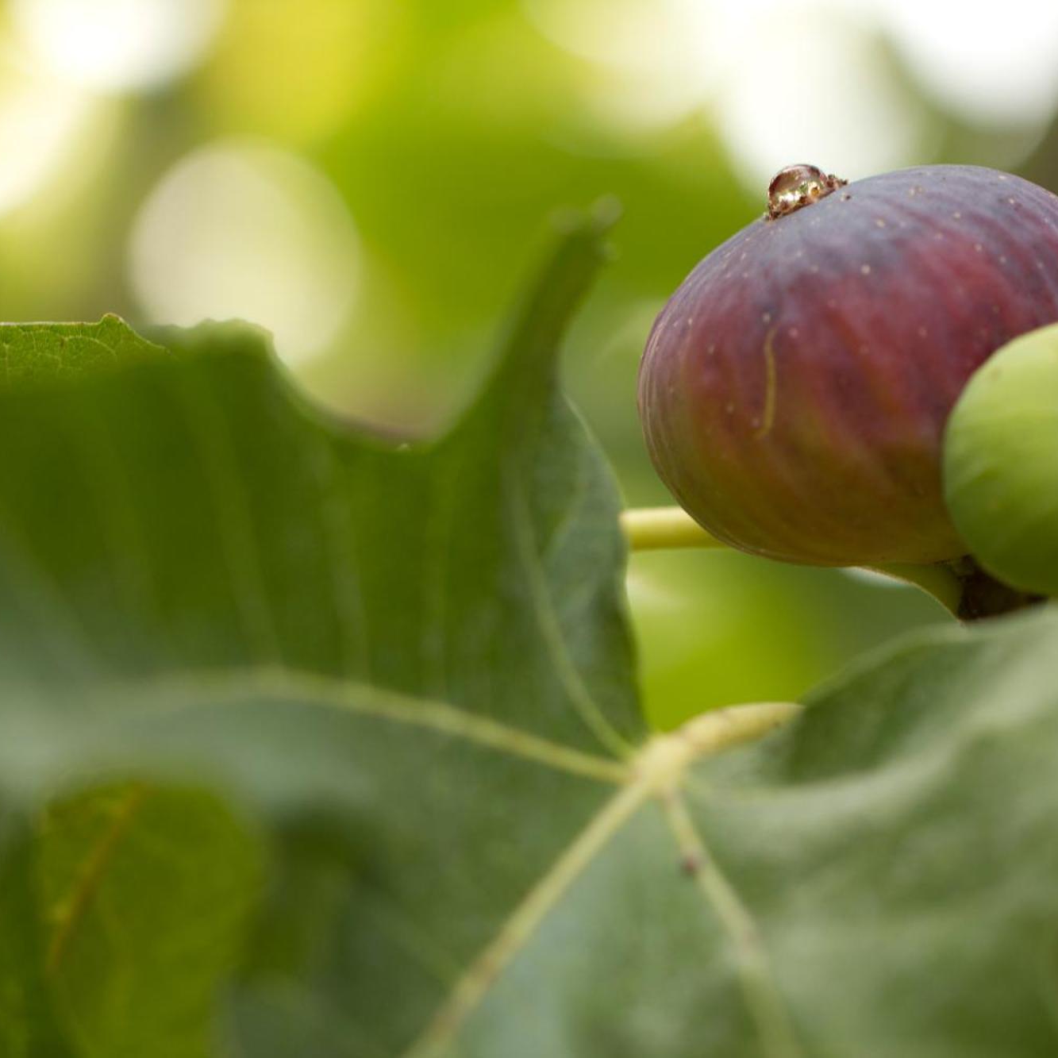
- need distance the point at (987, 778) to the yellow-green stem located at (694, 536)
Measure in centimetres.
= 8.5
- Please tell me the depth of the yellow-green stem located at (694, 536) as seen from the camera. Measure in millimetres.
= 292
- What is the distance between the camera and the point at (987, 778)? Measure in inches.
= 8.4
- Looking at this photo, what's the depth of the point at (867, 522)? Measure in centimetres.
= 25.9
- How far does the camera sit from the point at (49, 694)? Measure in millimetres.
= 201
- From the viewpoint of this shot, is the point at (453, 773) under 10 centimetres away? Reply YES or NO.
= NO
